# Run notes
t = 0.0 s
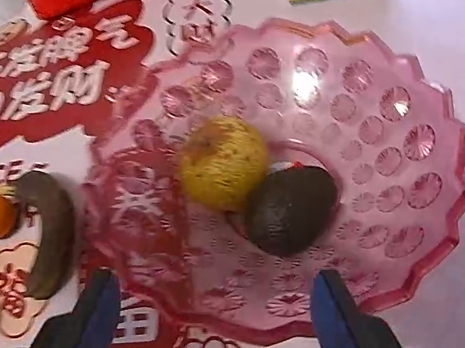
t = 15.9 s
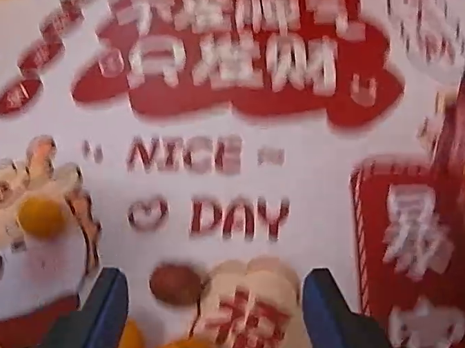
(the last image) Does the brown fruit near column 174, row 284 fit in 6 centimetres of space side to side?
yes

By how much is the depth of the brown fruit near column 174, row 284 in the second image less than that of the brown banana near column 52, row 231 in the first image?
8.1 centimetres

